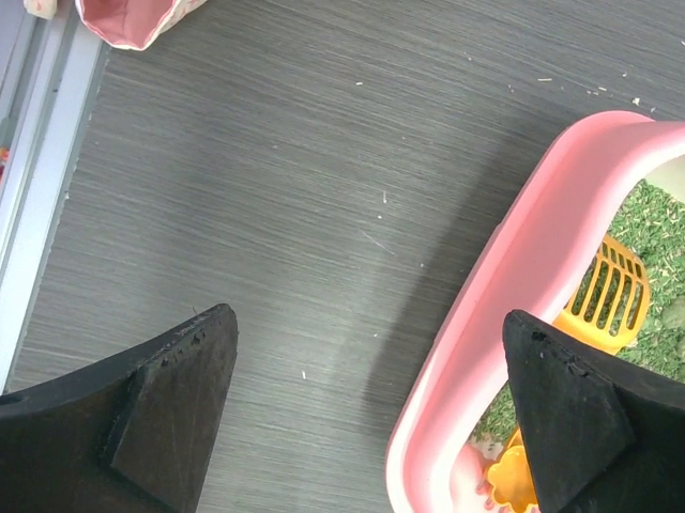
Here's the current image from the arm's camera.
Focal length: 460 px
**How far is the spot at <64, 435> from where the picture was taken in centimetres? Leave out the unit.**
7.0

**Which one is more in the foreground, the spot at <262, 124> or the spot at <409, 435>?**
spot at <409, 435>

**If I drew a straight line from the spot at <64, 435> to the spot at <497, 412>, how long would it be in centimetres? Leave out the unit.**
38.9

**Determine the distance from the spot at <352, 473> to the spot at <262, 124>. I need it in centimetres. Leave out the unit.**
31.0

**how far away is the spot at <409, 435> from the spot at <447, 229>
I need it in centimetres. Leave out the unit.**
17.8

